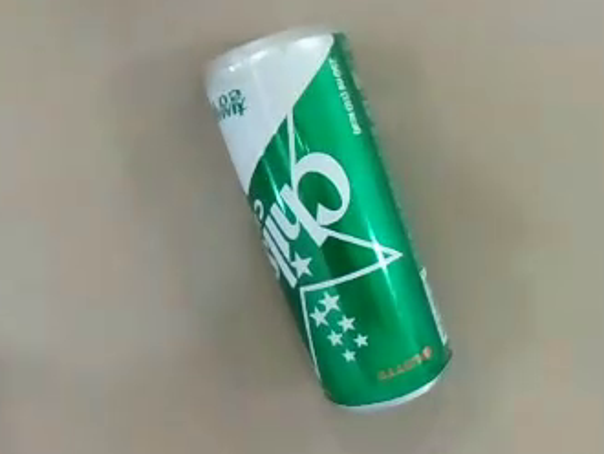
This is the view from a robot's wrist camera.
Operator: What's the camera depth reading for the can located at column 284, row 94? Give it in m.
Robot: 0.20 m.
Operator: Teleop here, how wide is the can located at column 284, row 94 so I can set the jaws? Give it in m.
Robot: 0.05 m.
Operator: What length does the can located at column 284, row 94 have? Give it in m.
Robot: 0.13 m.
